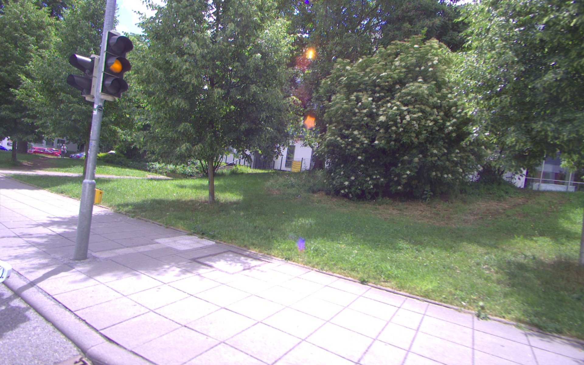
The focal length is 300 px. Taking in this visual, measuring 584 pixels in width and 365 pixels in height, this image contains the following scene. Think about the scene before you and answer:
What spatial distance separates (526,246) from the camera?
271 inches

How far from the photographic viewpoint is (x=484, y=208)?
1055cm

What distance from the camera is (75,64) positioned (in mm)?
4263

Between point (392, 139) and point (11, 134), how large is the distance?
22155 mm

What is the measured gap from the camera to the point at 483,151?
1079cm

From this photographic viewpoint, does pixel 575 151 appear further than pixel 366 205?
No

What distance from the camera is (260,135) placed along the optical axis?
27.2ft

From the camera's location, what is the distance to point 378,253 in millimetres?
5711

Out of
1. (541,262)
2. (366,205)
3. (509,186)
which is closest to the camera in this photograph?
(541,262)

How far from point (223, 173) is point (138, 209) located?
50.0 feet

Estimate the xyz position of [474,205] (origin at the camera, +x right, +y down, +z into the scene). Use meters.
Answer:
(6.51, 0.50, 10.77)

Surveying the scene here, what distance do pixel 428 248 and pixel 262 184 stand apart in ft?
35.2

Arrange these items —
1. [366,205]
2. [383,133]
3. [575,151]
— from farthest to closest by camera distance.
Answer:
1. [366,205]
2. [383,133]
3. [575,151]

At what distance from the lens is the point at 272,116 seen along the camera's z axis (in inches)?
331

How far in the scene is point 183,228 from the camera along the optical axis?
6834 millimetres

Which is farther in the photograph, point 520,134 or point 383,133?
point 383,133

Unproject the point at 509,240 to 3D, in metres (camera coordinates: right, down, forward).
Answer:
(5.30, 1.17, 7.35)

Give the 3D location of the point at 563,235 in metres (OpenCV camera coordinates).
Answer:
(7.18, 1.15, 7.97)

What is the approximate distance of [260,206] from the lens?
388 inches

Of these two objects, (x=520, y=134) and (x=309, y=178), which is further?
(x=309, y=178)

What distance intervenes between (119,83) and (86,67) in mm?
554

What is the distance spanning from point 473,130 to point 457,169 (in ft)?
20.1

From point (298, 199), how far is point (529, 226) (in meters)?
7.36
